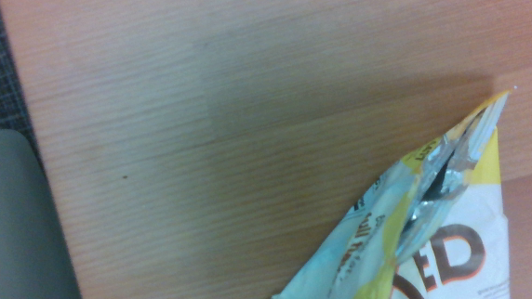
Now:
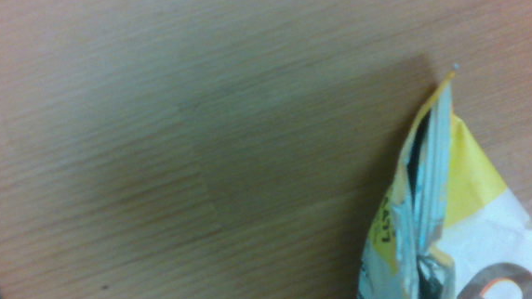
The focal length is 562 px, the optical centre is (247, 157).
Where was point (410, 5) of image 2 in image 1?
out of view
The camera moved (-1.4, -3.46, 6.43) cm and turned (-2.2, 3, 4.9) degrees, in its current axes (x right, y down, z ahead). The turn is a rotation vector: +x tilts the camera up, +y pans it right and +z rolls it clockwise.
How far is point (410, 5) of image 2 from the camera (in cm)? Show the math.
Same point in image 1: out of view, so can't triangulate
Estimated depth ≈ 14.6 cm
